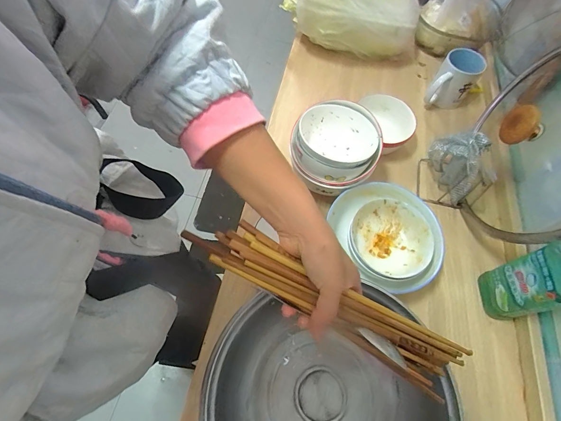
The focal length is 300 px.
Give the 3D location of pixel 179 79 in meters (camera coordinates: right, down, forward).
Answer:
(-0.077, -0.100, 0.232)

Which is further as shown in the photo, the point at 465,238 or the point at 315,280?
the point at 465,238

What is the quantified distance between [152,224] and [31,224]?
23.9cm

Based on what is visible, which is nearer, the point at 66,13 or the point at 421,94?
the point at 66,13

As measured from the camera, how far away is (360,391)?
39.8 cm

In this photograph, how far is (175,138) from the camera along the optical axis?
264 mm

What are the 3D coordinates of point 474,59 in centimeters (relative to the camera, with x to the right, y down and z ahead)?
(40.1, -31.2, 62.7)

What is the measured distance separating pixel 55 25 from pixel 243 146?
0.14 meters

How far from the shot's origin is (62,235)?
0.17 meters

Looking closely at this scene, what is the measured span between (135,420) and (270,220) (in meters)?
1.09

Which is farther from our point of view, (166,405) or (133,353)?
(166,405)

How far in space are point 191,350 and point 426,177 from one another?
0.90 metres

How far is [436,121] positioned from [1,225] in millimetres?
756

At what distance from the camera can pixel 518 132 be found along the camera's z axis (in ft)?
1.39

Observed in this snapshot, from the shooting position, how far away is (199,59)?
23.0 cm

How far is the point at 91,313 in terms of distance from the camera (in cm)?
30.7

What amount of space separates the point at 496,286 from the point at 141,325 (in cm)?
50.4

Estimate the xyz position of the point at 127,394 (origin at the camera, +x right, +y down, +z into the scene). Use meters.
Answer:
(-0.523, 0.627, 1.036)

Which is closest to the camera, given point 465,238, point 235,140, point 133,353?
point 235,140

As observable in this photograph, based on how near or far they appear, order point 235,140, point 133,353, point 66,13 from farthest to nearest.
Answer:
1. point 133,353
2. point 235,140
3. point 66,13

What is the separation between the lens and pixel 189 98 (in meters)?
0.23

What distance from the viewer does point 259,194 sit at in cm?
26.9

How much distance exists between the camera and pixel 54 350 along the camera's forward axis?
0.21 meters
